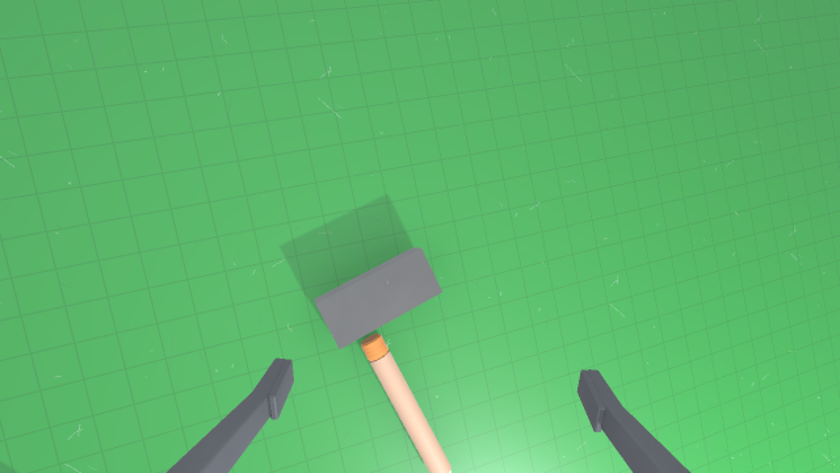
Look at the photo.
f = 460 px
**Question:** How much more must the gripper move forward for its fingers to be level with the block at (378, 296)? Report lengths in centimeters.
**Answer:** The block at (378, 296): 9.0 cm.

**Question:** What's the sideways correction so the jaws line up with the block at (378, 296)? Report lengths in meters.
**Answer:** 0.032 m to the left.

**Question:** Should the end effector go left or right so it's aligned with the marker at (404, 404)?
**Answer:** Left.

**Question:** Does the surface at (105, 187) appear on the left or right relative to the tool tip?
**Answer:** My answer: left.

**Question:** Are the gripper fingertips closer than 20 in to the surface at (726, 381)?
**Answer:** Yes

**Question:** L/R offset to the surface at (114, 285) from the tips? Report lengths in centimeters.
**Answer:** Estimate: 17.1 cm to the left.

